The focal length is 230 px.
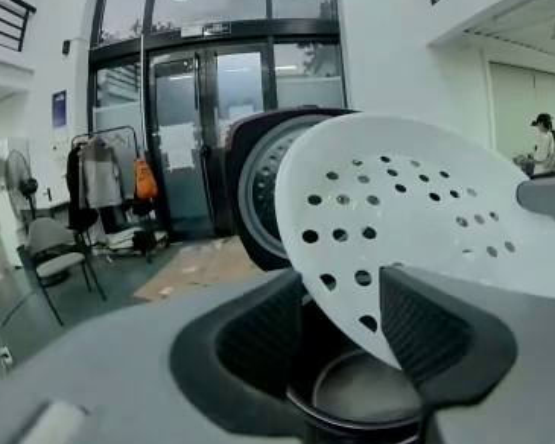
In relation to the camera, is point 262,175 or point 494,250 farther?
point 262,175

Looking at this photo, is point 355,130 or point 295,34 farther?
point 295,34

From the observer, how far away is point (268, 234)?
1.129 ft

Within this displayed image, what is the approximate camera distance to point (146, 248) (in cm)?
268.8

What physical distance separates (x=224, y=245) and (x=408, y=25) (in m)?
3.589

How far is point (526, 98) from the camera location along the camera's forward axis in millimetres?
2028

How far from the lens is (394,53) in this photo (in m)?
1.993

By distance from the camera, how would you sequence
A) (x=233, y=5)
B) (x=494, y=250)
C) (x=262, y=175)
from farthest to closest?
(x=233, y=5) → (x=262, y=175) → (x=494, y=250)

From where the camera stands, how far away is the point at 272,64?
2.374 m

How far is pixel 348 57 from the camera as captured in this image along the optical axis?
81.63 inches

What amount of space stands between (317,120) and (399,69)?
9.127 ft

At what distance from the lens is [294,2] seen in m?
2.060

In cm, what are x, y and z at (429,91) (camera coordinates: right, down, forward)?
(187.1, -157.8, 211.7)

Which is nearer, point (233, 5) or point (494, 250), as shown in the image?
point (494, 250)

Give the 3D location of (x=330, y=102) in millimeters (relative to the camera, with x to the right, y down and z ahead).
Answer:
(617, -1469, 2519)

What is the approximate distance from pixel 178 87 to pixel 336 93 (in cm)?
198.4

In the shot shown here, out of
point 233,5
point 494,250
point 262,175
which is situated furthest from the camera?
point 233,5

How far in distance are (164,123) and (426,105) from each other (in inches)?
130.72

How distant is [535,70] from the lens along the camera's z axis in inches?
71.32

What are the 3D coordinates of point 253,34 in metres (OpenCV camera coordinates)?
(-0.421, -2.182, 2.200)

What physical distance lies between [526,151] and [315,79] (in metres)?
3.862

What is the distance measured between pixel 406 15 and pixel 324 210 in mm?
3363

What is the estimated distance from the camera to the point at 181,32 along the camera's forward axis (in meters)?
2.199
